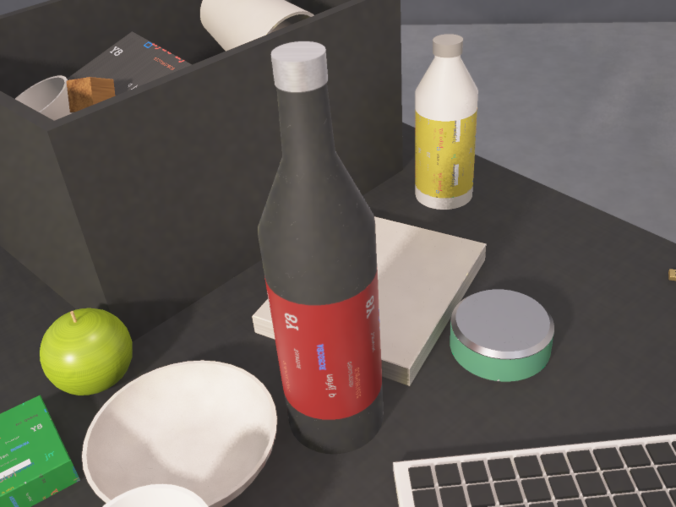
<question>I want to know how far the bottle @ x=320, y=268 is from the camera. I need it in cm.</question>
<answer>42.9 cm</answer>
<question>I want to know how far the block @ x=89, y=92 is from the camera. I need it in cm.</question>
<answer>66.8 cm</answer>
<question>I want to know how far the spot at x=415, y=340 is from the camera. I need it in cm.</question>
<answer>59.8 cm</answer>
<question>I want to know how far the bowl @ x=182, y=433 is from the camera. I need it in cm.</question>
<answer>55.8 cm</answer>
<question>I want to know how far the spot at x=242, y=132 is from the camera. I need it in cm.</question>
<answer>65.1 cm</answer>
